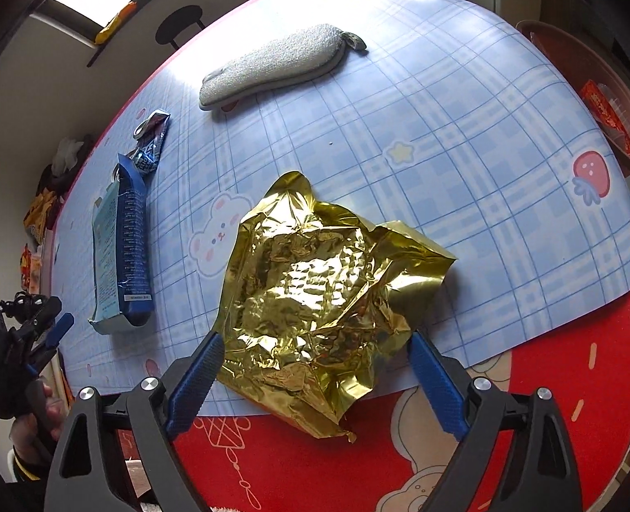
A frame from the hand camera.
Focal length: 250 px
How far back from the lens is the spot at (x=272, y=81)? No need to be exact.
18 centimetres
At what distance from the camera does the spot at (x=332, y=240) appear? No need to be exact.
12 centimetres
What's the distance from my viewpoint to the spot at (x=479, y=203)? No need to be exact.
11 centimetres
